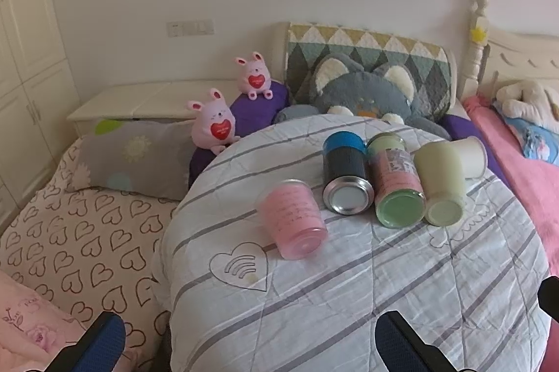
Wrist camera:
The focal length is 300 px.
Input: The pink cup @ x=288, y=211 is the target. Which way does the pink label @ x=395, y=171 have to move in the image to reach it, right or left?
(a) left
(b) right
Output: a
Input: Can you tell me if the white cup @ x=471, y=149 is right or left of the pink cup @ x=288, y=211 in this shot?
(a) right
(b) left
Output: a
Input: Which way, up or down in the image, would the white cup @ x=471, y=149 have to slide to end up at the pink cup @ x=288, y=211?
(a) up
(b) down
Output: b
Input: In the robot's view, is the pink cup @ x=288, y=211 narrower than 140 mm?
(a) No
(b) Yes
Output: b
